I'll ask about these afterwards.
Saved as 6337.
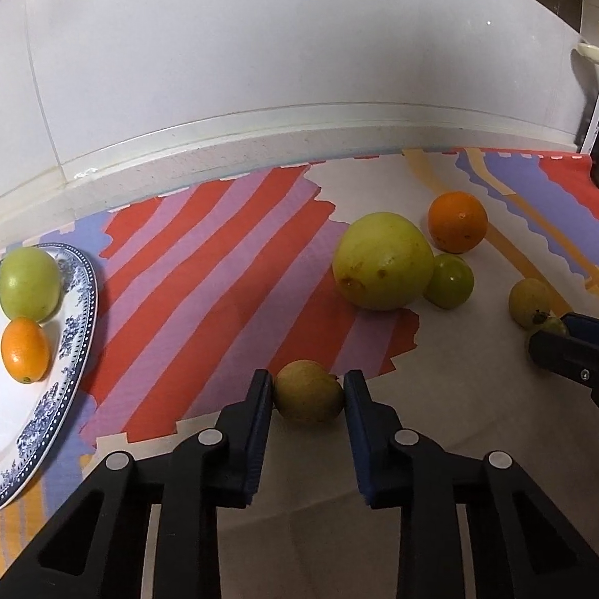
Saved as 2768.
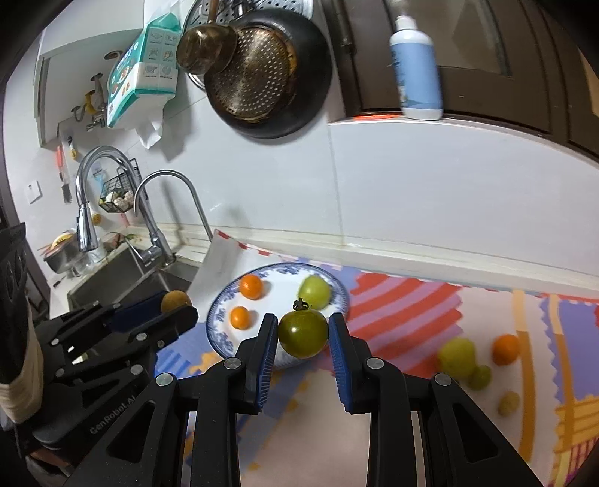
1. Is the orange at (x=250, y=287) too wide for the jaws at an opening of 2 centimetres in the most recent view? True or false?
true
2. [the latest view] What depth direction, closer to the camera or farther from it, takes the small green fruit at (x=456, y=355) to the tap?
farther
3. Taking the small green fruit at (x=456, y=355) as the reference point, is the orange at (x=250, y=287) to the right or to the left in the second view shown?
left
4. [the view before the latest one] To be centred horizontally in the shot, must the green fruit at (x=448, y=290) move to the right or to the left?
left
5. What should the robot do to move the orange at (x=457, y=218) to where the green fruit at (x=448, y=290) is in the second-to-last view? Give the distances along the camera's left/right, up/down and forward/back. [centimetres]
1.8 centimetres to the left, 4.5 centimetres down, 2.0 centimetres back
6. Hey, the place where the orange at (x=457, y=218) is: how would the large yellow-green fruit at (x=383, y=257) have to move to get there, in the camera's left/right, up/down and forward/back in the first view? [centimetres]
5.9 centimetres to the right, 3.1 centimetres up, 3.8 centimetres forward
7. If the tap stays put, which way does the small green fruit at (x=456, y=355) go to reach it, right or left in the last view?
left
